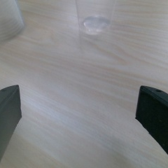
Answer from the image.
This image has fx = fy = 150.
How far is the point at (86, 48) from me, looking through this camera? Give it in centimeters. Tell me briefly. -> The point at (86, 48) sits 20.9 centimeters from the camera.
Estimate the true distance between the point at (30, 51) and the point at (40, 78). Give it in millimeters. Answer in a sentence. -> The direct distance between the point at (30, 51) and the point at (40, 78) works out to 53 millimeters.
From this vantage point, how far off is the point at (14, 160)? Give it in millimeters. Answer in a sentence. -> In camera coordinates, the point at (14, 160) has a depth of 129 millimeters.
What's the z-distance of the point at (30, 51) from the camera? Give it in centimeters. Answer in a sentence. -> From the viewpoint of this photo, the point at (30, 51) is 20.8 centimeters away.
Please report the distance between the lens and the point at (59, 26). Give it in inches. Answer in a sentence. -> In this image, the depth of the point at (59, 26) is roughly 9.4 inches.
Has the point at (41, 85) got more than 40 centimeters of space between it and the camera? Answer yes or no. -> No
